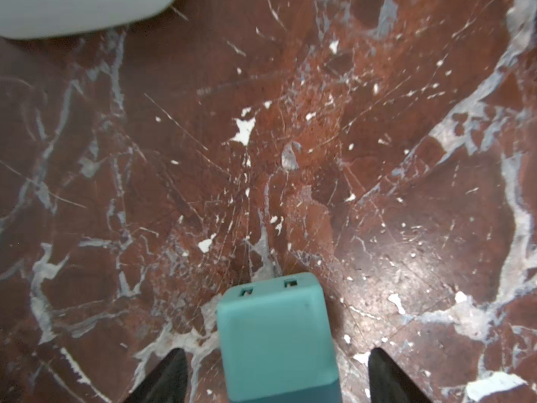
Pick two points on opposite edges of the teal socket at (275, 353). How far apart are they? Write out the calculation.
Actual size ≈ 4.0 cm
Opposite edges: (223, 364), (332, 342)
Size in pixels = √((332 − 223)² + (364 − 342)²) = 111 px
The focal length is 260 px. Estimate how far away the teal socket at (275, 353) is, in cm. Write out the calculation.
Depth = focal length × actual size ÷ size in pixels = 260 × 4.0 ÷ 111 = 9.4 cm
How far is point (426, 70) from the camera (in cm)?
11.3
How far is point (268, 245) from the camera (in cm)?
11.5
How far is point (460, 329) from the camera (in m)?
0.118
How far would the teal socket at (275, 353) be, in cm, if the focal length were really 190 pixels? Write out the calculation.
Depth = focal length × actual size ÷ size in pixels = 190 × 4.0 ÷ 111 = 6.8 cm
